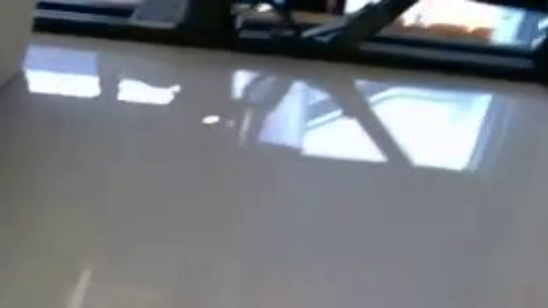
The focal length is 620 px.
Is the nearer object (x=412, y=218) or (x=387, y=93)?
(x=412, y=218)

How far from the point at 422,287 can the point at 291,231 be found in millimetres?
88

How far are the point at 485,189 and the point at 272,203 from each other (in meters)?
0.17

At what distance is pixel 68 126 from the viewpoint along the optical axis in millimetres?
492

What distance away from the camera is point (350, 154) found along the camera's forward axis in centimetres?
51.0

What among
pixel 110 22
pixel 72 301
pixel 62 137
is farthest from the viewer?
pixel 110 22

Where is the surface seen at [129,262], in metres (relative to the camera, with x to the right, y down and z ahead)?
(-0.085, 0.064, 0.357)

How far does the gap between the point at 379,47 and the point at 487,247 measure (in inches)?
12.92

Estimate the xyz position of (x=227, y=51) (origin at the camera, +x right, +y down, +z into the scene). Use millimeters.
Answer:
(-51, -108, 680)

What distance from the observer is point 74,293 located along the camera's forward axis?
12.87 inches

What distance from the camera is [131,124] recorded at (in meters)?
0.51

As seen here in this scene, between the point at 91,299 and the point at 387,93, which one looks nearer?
the point at 91,299

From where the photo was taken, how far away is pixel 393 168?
1.638 feet

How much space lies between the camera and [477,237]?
43.0 centimetres

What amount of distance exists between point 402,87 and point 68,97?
1.072ft

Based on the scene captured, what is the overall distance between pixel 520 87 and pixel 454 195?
26.6 cm

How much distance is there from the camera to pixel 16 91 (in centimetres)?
53.8

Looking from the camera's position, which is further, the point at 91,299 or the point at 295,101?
the point at 295,101

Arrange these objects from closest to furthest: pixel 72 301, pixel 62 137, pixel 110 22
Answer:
pixel 72 301, pixel 62 137, pixel 110 22

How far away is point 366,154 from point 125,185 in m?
0.20

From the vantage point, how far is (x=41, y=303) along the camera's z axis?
1.040 ft

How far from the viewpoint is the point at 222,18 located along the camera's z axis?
25.99 inches

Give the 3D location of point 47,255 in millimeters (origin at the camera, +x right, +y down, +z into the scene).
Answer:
(-134, 59, 352)
